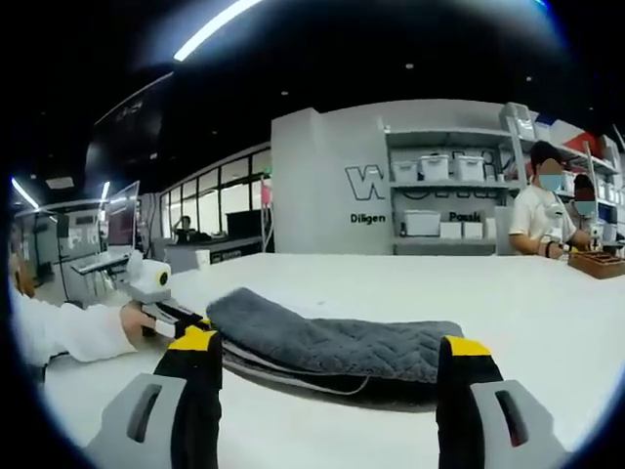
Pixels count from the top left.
Please report the distance between the lens and point column 246, row 153. Answer in meters.
Answer:
3.85 metres
Please tell me the depth of point column 302, row 206 as seen from the camera. Answer in meters.
Answer:
2.85 metres
depth from camera for point column 149, row 277
Answer in meters.
Answer:
0.24 metres
Is point column 372, row 147 more distant from the camera than 1 metre?
Answer:
yes
